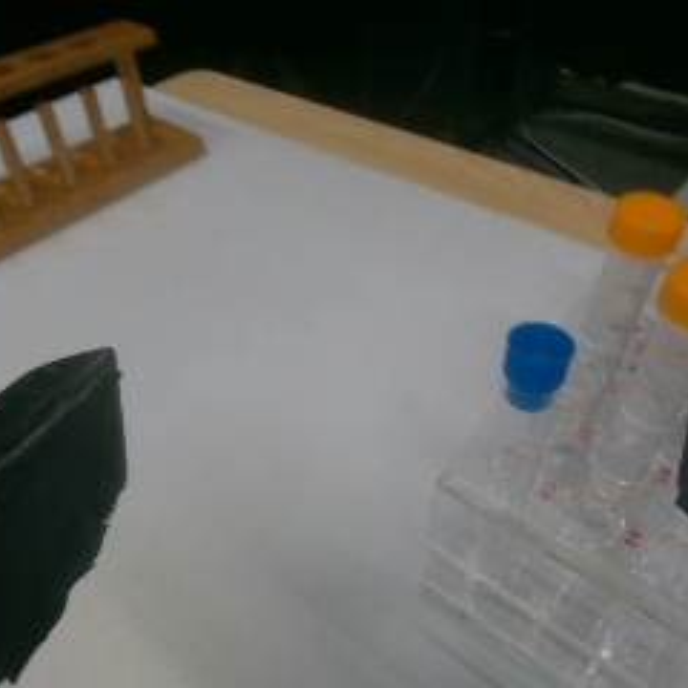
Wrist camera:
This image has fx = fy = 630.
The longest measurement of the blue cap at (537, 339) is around 2 cm.
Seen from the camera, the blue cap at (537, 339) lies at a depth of 15 cm.
